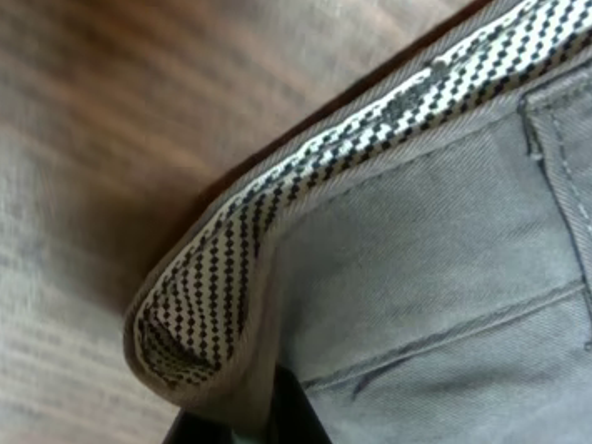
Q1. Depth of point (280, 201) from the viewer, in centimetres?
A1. 8.4 cm

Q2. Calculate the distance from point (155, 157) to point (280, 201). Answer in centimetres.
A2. 2.0 cm

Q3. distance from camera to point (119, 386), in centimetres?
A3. 9.7 cm

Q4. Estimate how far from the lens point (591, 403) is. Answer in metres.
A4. 0.130 m

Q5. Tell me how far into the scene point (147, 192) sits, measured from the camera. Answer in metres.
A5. 0.079 m

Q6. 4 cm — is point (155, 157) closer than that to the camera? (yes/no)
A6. no

